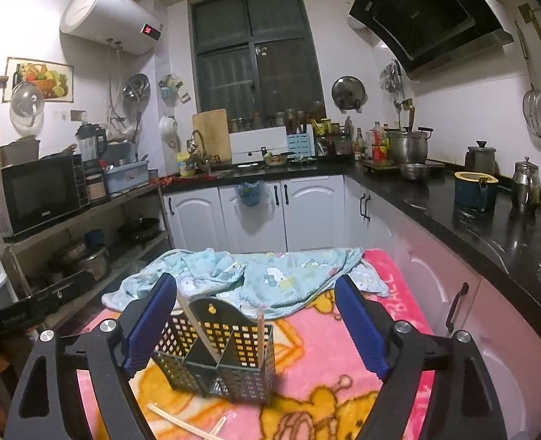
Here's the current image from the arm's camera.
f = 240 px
(1) quick check: the spot at pixel column 103, row 266 or the spot at pixel column 248, row 66 closer to cam?
Solution: The spot at pixel column 103, row 266.
(2) Estimate the camera's range to the spot at pixel column 123, row 173. (Unit: meters)
Solution: Approximately 1.21 meters.
(3) Please tell me the depth of the spot at pixel column 91, row 226 as seen from the camera. (Unit: meters)
Solution: Approximately 1.23 meters.
(4) The spot at pixel column 123, row 287 and the spot at pixel column 103, row 266: distance? (Unit: meters)
Solution: Approximately 0.54 meters.
(5) Next, the distance between the spot at pixel column 123, row 173 and the spot at pixel column 150, row 231. (Unit: meters)
Solution: Approximately 0.43 meters.
(6) Depth estimate for the spot at pixel column 150, row 231, please. (Unit: meters)
Solution: Approximately 1.43 meters.
(7) How far away does the spot at pixel column 163, row 135 sit from the point where this was shot? (Unit: meters)
Solution: Approximately 1.73 meters.
(8) For this image, determine the depth of the spot at pixel column 123, row 287. (Unit: meters)
Solution: Approximately 0.58 meters.
